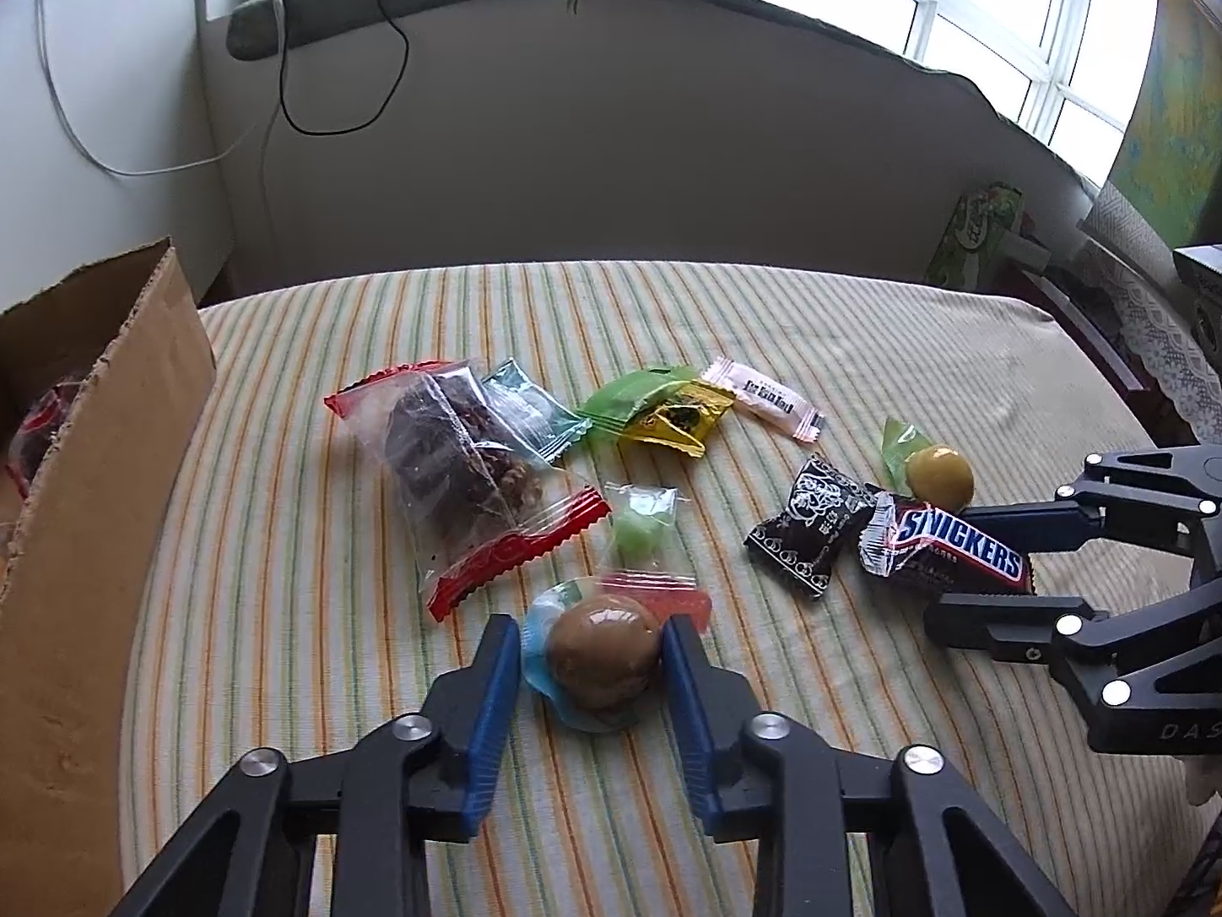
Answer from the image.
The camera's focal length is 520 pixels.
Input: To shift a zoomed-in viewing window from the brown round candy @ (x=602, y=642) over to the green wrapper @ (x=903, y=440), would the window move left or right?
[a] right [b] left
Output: a
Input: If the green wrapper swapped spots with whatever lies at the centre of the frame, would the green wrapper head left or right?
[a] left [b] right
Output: a
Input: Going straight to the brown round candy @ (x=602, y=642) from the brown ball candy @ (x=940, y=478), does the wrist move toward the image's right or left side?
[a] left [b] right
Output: a
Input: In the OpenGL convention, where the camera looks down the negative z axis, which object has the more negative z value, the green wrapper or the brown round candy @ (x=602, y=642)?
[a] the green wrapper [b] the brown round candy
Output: a
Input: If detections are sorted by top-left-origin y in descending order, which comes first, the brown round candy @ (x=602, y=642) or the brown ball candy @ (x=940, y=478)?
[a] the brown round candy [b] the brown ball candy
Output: a
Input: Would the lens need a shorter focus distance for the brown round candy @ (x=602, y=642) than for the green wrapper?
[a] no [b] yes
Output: b
